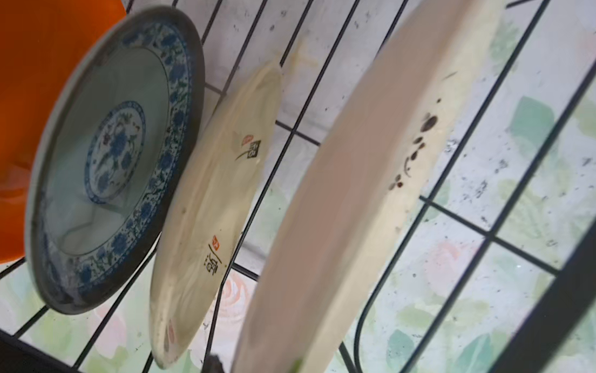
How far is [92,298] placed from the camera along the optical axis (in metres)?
0.171

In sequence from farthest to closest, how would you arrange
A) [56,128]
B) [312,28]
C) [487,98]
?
[487,98], [312,28], [56,128]

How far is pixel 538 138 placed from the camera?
286mm

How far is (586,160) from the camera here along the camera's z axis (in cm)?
29.3

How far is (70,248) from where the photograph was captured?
151 millimetres

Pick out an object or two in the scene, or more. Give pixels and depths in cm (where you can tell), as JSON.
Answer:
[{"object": "blue-patterned plate", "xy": [116, 150], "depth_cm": 17.1}, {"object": "cream plate", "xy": [373, 173]}]

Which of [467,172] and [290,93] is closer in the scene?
[290,93]

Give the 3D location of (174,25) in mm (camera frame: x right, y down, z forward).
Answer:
(-62, -75, 171)

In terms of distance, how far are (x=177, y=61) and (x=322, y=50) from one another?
104 mm

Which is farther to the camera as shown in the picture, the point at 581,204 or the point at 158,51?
the point at 581,204

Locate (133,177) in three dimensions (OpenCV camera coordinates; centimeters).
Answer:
(-9.6, -0.5, 19.7)

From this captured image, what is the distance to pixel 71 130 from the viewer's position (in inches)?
4.79

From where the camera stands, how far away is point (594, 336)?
32.1cm

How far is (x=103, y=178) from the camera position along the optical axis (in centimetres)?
16.6

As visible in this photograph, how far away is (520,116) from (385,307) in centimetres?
15.9

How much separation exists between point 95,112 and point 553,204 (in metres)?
0.309

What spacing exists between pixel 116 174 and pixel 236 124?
76 mm

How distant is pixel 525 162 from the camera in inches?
11.38
